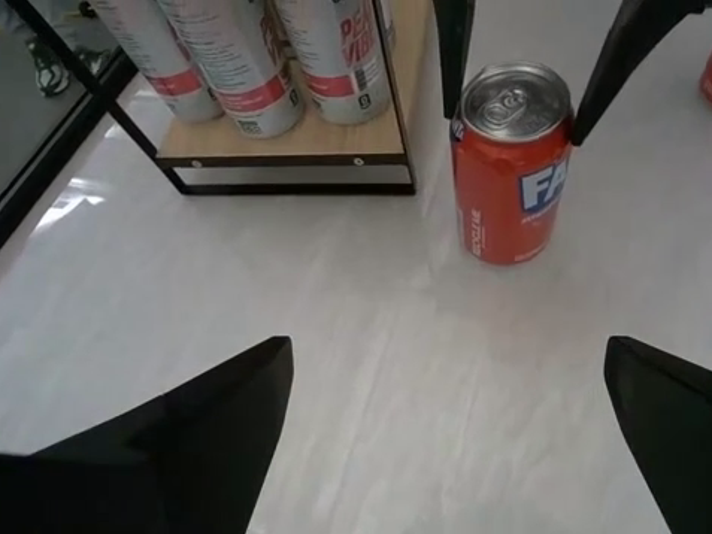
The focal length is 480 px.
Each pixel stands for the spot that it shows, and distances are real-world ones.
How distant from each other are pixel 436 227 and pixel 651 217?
148mm

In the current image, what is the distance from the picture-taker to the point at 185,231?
402 millimetres

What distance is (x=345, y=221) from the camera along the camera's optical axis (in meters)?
0.371

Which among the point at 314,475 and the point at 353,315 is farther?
the point at 353,315

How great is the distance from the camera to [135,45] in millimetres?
329

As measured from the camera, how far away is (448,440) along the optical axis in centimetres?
28.0

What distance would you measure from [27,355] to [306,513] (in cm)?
24.9

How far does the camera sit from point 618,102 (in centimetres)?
36.5

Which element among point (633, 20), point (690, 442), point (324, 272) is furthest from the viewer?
point (324, 272)

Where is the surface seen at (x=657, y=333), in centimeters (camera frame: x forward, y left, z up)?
(27.9, -18.5, -4.1)

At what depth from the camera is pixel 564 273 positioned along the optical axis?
0.311 metres

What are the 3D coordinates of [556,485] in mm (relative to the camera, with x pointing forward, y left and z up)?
(255, -110, -121)

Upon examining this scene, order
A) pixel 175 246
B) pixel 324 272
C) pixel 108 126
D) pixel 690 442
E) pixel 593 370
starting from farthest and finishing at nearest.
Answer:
pixel 108 126 → pixel 175 246 → pixel 324 272 → pixel 593 370 → pixel 690 442

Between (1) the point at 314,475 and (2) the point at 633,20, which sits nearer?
(2) the point at 633,20

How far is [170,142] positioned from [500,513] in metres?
0.345

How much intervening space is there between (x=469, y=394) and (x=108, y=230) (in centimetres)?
32.5

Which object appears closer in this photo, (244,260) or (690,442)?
(690,442)

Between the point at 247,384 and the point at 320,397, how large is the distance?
23.6 centimetres

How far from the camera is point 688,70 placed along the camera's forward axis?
0.364 meters

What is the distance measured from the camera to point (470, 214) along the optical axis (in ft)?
0.905

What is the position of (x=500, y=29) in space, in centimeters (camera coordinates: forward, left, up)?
(43.3, -13.3, 21.8)

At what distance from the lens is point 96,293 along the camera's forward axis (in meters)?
0.393

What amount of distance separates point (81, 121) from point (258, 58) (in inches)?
10.47
